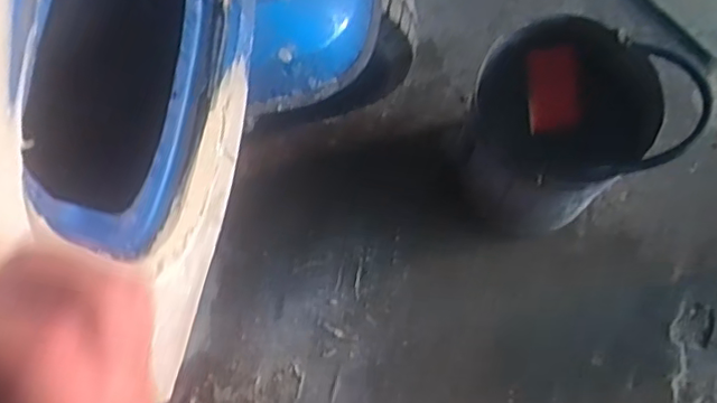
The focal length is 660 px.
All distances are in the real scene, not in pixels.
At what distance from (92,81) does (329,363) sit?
842 mm

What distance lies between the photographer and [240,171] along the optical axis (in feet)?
4.179

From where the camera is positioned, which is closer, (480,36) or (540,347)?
(540,347)

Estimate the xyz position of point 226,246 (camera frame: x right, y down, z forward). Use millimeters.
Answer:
(-252, 87, 1257)

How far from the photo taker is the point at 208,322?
1239mm

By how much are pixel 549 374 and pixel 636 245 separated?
291mm

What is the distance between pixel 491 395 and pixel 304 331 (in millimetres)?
357

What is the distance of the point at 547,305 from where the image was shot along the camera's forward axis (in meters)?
1.212

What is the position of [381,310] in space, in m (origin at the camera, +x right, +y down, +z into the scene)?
(0.043, 0.202, 1.214)

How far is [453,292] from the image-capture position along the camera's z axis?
121.7cm

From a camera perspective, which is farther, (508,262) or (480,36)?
(480,36)

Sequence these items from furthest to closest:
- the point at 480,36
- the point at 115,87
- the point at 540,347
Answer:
the point at 480,36
the point at 540,347
the point at 115,87

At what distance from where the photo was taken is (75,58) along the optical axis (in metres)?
0.458

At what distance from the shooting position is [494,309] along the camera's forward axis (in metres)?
1.201

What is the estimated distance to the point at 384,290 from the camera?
4.023 feet

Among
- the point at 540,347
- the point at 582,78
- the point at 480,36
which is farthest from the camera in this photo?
the point at 480,36

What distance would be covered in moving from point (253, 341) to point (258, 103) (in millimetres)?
629

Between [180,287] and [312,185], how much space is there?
2.770ft

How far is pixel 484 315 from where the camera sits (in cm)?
120.2

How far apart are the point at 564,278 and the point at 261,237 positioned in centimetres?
57.5

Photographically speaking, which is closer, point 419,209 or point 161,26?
point 161,26

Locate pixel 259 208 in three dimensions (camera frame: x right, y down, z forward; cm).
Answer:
(-19.2, 1.4, 126.7)

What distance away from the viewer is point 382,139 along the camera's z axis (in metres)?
1.304
